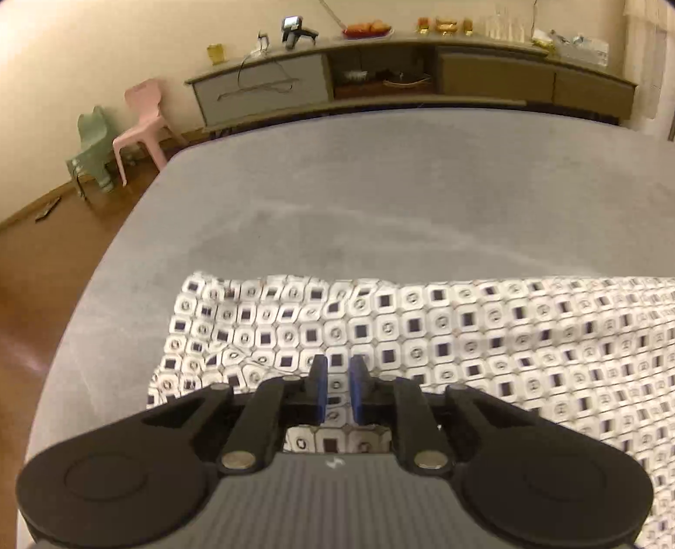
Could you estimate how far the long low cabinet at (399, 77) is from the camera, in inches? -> About 51.4 inches.
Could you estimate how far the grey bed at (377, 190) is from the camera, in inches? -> About 11.1 inches.
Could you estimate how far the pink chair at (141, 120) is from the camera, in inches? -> About 59.6 inches.
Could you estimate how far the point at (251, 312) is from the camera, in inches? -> About 8.0 inches.
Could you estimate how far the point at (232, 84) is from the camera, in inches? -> About 47.9 inches.
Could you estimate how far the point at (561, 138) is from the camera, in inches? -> About 13.3 inches.
